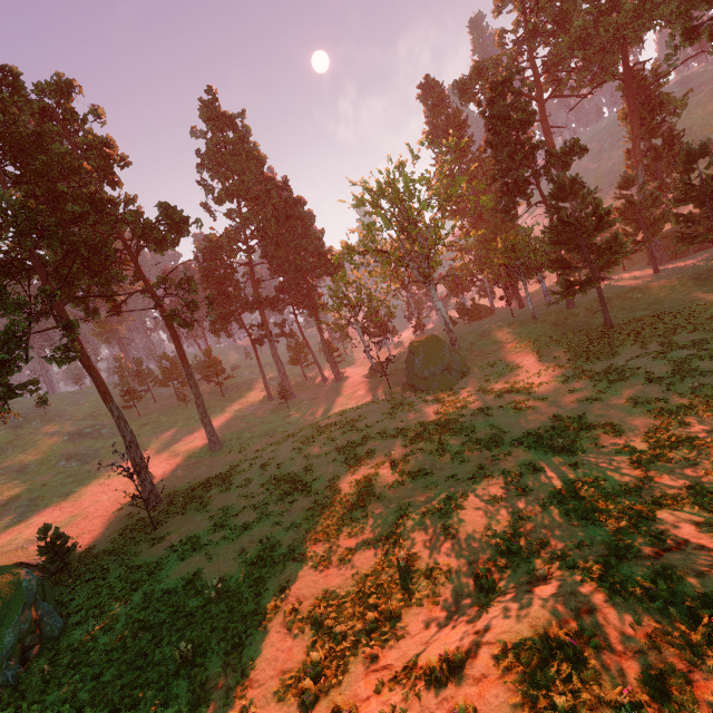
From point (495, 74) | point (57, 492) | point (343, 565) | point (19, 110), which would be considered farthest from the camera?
point (495, 74)

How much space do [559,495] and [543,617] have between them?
7.18m

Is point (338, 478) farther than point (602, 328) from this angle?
No

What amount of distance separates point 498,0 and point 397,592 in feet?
236

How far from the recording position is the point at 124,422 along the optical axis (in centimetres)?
2766

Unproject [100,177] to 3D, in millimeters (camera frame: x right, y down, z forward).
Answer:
(-24519, -17147, 34188)

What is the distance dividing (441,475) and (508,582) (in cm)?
821

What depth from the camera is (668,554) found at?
971 cm

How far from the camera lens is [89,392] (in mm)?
72750

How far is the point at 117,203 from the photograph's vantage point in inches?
1170

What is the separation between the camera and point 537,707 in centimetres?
661

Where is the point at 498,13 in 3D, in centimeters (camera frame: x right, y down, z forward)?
(2076, -5006, 5209)

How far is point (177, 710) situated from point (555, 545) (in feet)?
41.4

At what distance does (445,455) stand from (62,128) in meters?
42.2

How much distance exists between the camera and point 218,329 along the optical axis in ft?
162

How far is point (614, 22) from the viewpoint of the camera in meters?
38.0

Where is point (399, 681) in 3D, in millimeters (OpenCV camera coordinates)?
(1033, 7821, 8586)

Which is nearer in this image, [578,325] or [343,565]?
[343,565]

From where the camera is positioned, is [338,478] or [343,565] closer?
[343,565]

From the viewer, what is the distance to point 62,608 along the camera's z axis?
58.1 feet

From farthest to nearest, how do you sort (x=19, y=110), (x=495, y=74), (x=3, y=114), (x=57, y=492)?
(x=495, y=74) → (x=57, y=492) → (x=19, y=110) → (x=3, y=114)

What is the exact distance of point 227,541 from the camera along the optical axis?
61.9 ft

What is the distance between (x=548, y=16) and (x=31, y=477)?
83.3 metres
